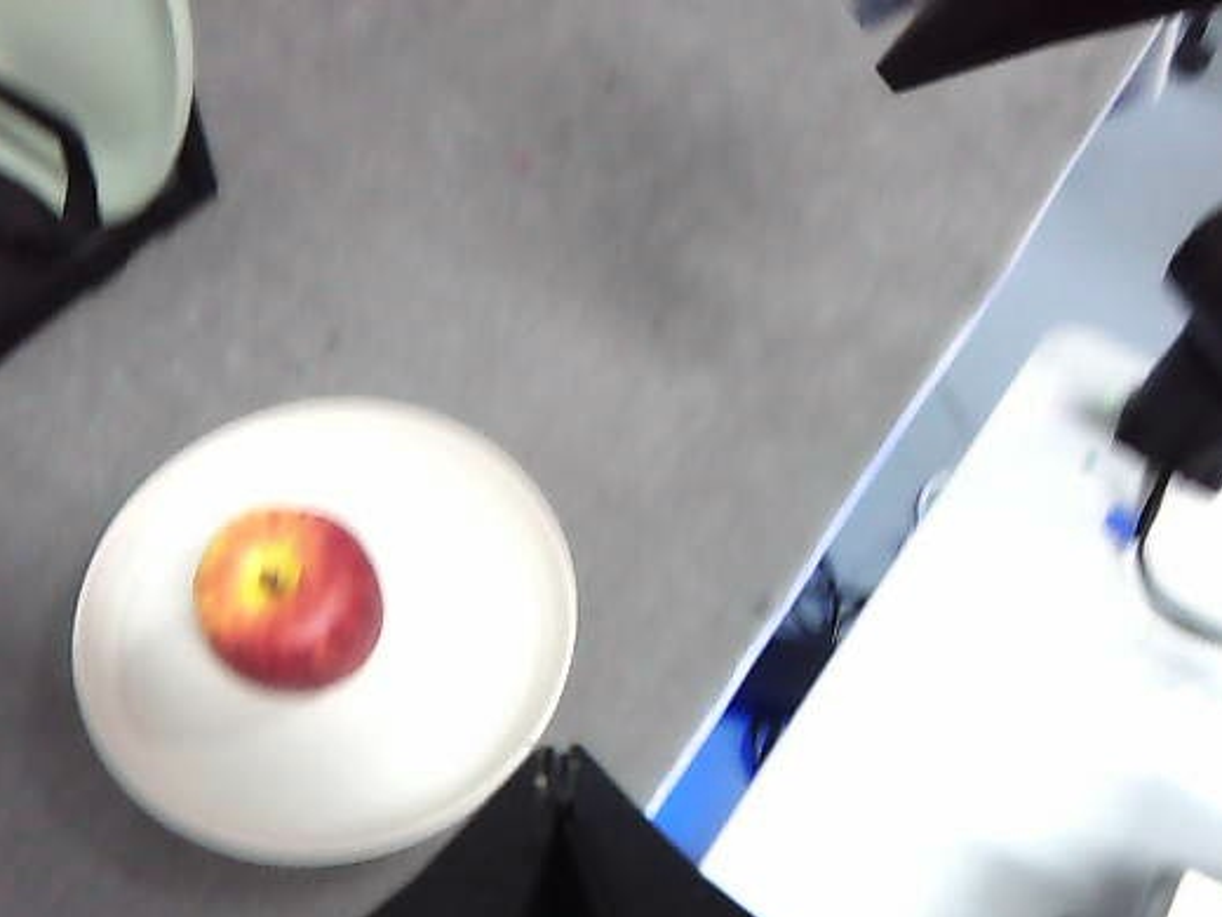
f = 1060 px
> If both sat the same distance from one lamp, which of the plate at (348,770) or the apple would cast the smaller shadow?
The apple.
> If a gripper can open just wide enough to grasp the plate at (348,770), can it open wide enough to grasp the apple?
Yes.
